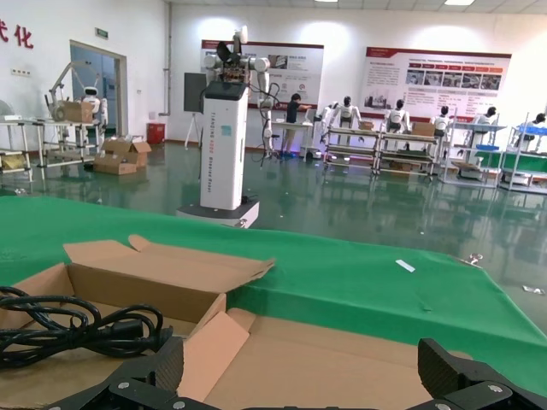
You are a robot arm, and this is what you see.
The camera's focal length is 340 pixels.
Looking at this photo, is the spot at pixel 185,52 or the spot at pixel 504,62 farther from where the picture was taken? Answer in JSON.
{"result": "spot at pixel 185,52"}
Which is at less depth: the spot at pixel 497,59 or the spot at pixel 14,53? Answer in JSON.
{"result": "spot at pixel 14,53"}
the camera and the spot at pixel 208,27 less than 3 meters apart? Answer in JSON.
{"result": false}
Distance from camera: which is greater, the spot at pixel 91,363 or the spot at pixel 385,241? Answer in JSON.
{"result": "spot at pixel 385,241"}
